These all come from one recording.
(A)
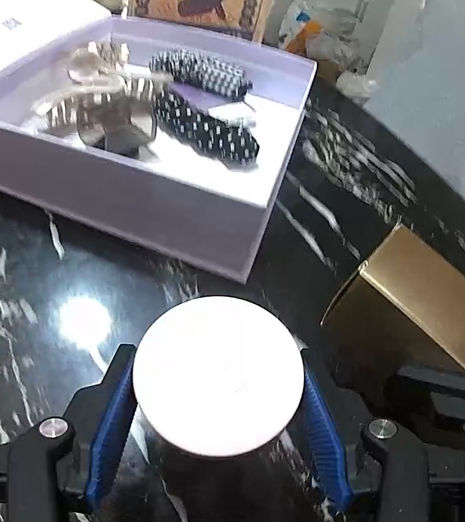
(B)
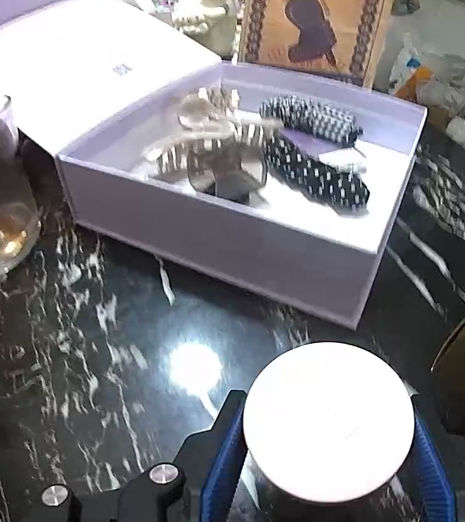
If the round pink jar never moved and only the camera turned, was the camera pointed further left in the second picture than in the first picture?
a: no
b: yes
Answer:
b
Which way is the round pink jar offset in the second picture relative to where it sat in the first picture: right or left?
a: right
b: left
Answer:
a
